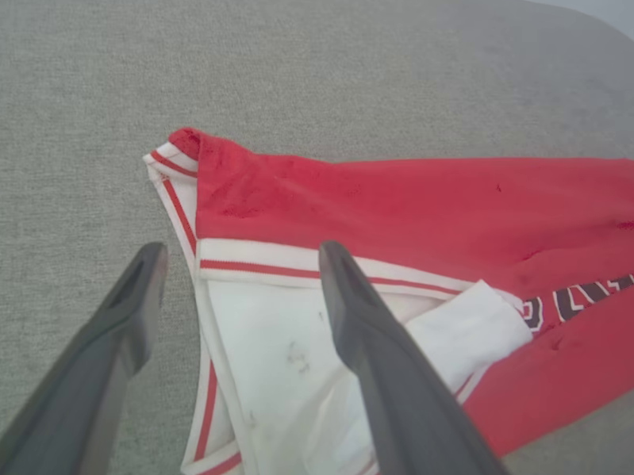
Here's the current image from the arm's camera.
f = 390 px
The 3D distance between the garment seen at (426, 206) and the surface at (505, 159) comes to 9 cm.
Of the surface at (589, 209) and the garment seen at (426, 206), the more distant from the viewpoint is the surface at (589, 209).
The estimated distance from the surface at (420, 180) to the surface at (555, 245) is 10 cm.
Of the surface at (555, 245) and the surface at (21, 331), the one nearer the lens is the surface at (21, 331).
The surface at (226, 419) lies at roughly 16 cm from the camera.
